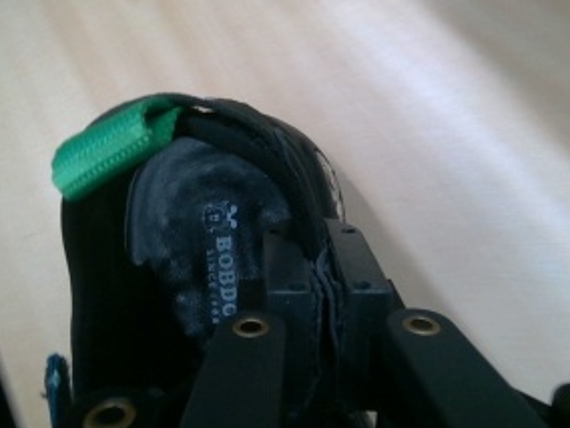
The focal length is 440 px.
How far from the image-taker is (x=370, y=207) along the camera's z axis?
0.17 metres

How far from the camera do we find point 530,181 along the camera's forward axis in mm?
160

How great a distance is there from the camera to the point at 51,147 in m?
0.20

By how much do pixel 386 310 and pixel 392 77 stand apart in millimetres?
129

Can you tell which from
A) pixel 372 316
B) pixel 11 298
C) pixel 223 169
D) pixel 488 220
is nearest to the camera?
pixel 372 316

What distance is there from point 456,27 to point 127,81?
0.14 meters

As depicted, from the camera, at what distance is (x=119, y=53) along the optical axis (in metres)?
0.20

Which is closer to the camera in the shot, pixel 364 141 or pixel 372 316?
pixel 372 316

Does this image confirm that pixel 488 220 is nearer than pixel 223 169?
No

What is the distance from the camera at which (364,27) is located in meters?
0.19

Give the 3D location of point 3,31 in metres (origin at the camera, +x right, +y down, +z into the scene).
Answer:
(-0.145, -0.094, 0.220)

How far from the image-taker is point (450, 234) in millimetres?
159

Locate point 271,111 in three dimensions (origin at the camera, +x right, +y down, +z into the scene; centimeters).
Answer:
(-0.6, -4.3, 18.3)

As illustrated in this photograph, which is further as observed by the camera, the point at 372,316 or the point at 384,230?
the point at 384,230

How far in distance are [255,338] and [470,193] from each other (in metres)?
0.12

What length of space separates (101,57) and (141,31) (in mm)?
23

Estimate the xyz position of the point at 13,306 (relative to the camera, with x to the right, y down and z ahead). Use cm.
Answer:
(-11.4, 3.9, 17.8)

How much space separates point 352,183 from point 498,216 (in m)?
0.05

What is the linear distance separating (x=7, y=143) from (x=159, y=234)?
135 millimetres

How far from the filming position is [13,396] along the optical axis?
0.548 feet

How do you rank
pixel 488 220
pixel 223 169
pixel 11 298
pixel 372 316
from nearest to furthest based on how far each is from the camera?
pixel 372 316 < pixel 223 169 < pixel 488 220 < pixel 11 298

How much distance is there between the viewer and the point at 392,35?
185mm

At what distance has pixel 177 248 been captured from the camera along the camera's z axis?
0.376ft
